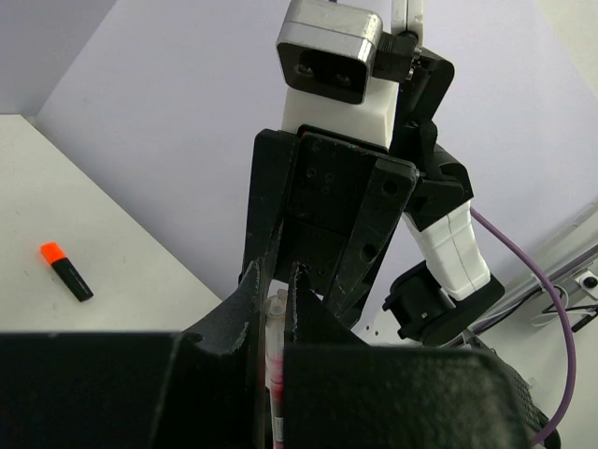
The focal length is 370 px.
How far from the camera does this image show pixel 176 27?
28.17 inches

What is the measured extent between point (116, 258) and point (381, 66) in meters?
0.642

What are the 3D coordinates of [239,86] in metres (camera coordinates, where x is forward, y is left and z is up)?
(0.741, 0.118, 0.285)

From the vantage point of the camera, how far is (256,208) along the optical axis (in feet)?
0.625

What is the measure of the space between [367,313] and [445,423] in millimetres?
890

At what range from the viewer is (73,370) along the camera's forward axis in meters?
0.031

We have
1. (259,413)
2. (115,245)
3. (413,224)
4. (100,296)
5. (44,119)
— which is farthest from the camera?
(44,119)

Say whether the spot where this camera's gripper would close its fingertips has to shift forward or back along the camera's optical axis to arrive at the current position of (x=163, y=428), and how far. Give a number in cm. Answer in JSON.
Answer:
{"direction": "back", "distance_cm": 11.7}

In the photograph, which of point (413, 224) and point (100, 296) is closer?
point (413, 224)

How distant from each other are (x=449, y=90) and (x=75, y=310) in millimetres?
772

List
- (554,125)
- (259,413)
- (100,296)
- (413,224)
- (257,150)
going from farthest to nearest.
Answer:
1. (554,125)
2. (100,296)
3. (413,224)
4. (257,150)
5. (259,413)

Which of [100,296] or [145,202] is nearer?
[100,296]

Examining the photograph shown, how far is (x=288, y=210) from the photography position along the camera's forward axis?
0.204 metres

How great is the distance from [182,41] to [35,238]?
1.493 feet

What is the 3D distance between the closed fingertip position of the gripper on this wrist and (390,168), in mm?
71

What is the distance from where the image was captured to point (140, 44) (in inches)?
28.71

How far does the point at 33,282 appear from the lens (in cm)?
51.5

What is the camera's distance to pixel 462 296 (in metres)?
0.449

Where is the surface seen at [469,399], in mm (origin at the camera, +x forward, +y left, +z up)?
(30, -14, -14)

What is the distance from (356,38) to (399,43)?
0.075 ft

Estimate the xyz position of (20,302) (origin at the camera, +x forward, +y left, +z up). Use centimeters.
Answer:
(48.1, 37.0, -10.1)

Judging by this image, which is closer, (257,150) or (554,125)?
(257,150)

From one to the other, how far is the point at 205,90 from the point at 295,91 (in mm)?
624

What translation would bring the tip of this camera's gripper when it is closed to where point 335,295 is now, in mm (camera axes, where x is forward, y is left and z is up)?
(42, -26, -18)

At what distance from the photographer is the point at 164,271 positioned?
75.4cm

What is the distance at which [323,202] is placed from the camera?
0.645ft

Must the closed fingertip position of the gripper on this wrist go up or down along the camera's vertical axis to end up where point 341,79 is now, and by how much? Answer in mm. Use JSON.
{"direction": "up", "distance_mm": 85}
